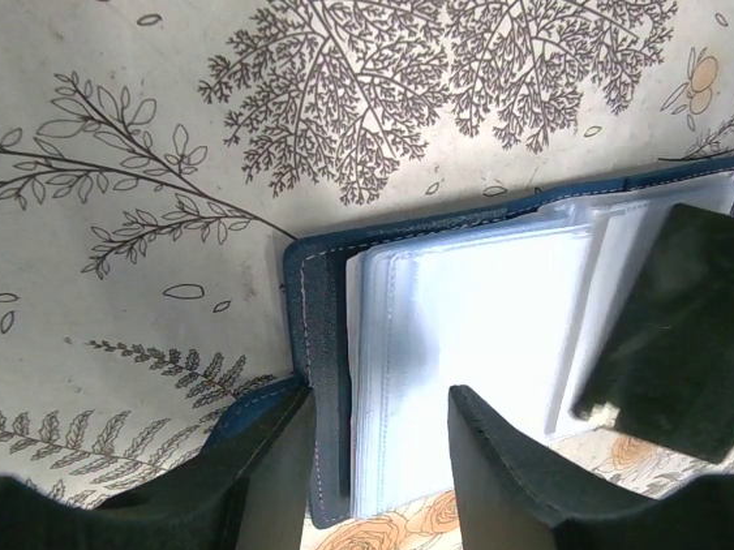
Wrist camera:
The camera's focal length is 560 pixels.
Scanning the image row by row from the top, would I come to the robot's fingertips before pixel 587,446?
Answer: yes
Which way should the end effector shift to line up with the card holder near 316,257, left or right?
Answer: left
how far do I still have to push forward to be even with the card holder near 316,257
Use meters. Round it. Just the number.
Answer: 0.01
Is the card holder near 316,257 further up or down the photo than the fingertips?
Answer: up
